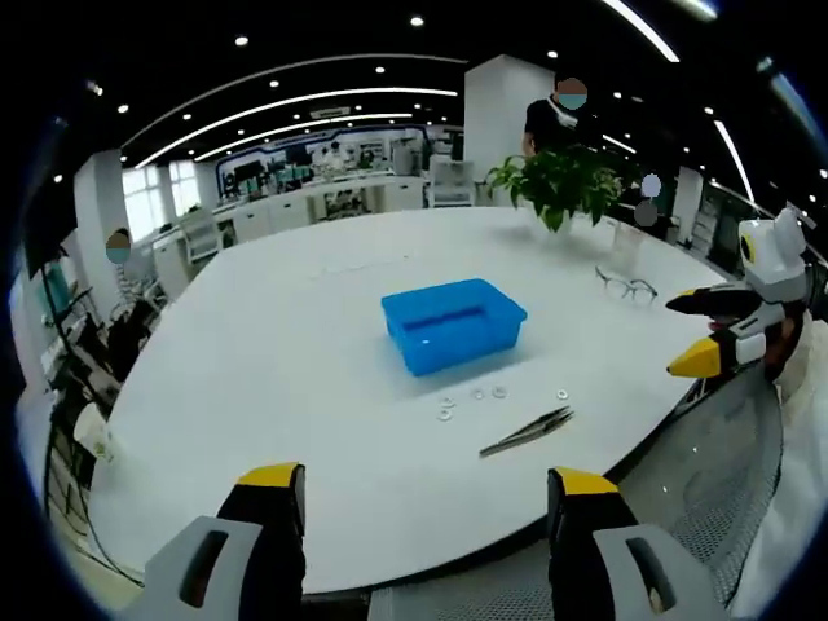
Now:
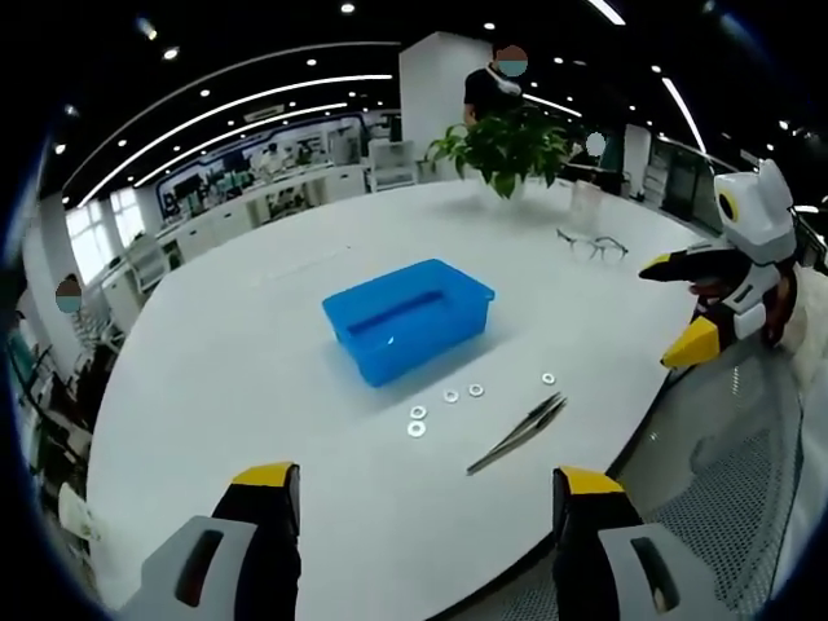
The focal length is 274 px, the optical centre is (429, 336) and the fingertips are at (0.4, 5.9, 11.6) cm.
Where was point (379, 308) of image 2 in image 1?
[429, 313]
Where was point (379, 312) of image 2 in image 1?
[429, 316]
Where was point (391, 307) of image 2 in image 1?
[438, 314]
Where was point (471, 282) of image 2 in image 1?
[509, 303]
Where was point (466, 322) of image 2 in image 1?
[500, 336]
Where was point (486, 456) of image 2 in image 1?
[498, 444]
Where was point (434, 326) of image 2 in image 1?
[472, 335]
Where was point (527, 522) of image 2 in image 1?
[524, 503]
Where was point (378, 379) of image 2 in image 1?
[418, 371]
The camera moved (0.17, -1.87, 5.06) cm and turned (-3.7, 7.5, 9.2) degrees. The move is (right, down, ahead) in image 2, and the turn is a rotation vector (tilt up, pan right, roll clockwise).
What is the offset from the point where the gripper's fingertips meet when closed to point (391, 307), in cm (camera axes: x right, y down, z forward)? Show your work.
Match in image 1: (438, 314)
Lens distortion: small
With the camera's turn undone = (438, 314) rotated by (3.7, -7.5, -9.2) degrees = (397, 298)
Shift in y = 298 - 307 = -9 px, too small to triangulate
Estimated depth ≈ 35.5 cm
Right of the camera ≈ -5.0 cm
Down from the camera ≈ -3.9 cm
From the fingertips = (right, down, depth) - fingertips = (-5.0, -3.9, 35.5) - (0.4, 5.9, 11.6) = (-5.4, -9.8, 23.9) cm
Between the fingers? no
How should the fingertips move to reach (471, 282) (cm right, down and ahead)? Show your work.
Match in image 1: (509, 303)
Lens distortion: small
With the camera's turn undone = (509, 303) rotated by (3.7, -7.5, -9.2) degrees = (465, 277)
Shift in x = 465 - 471 = -6 px, too small to triangulate
Estimated depth ≈ 32.1 cm
Right of the camera ≈ 5.0 cm
Down from the camera ≈ -6.5 cm
From the fingertips = (right, down, depth) - fingertips = (5.0, -6.5, 32.1) - (0.4, 5.9, 11.6) = (4.6, -12.4, 20.5) cm
Between the fingers? no
